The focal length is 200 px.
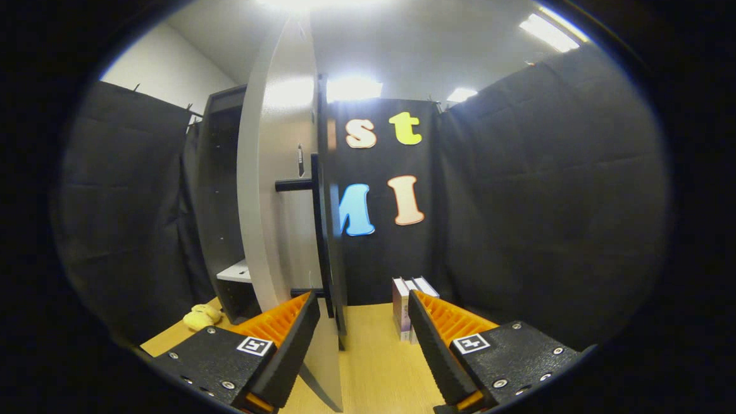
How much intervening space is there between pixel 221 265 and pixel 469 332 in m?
0.62

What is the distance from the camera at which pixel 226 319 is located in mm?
529

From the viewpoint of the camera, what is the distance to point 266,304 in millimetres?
117

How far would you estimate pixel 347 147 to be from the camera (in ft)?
2.93

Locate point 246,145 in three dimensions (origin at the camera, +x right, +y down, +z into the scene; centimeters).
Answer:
(-8.0, -4.5, 11.1)

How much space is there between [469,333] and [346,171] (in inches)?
34.15

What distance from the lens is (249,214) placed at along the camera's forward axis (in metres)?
0.11

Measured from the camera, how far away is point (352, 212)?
89.4cm

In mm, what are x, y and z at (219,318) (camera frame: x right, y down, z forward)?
(-592, 524, 519)

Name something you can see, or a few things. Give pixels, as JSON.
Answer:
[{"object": "worktop", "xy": [373, 363]}, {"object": "box", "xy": [402, 304]}]

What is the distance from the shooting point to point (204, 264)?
0.81 meters

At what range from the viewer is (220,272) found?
1.466 feet

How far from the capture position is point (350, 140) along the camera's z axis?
0.89m
